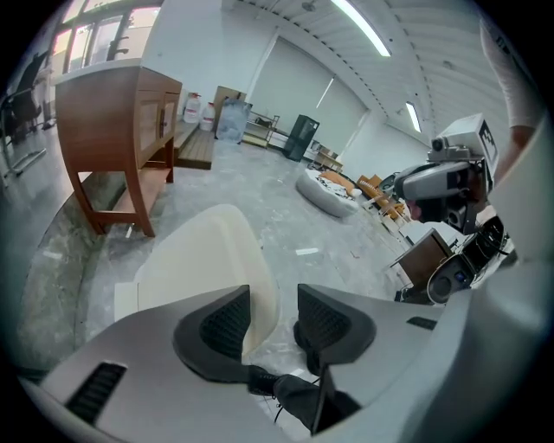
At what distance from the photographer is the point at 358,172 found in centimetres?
411.1

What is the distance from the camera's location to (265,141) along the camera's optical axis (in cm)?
269.9

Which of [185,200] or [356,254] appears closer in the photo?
[185,200]

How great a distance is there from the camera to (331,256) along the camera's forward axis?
1.031m

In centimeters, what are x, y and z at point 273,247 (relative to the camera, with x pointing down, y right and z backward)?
(16.1, -0.5, -85.7)

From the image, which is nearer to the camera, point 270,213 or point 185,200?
point 185,200

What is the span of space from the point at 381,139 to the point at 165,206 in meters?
5.778

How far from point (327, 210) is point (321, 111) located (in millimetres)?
3195

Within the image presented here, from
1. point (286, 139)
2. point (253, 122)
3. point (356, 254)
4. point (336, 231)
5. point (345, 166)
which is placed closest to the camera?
point (356, 254)

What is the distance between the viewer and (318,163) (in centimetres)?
361.4

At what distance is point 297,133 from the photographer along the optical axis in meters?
2.610

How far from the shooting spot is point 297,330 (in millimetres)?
515

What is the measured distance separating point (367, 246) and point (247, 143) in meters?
2.909

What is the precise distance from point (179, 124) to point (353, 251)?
2977 mm

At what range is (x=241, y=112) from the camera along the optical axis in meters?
1.880

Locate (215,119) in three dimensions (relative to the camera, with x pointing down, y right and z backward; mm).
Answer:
(-1971, -1093, -1975)

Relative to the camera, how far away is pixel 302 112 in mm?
2683
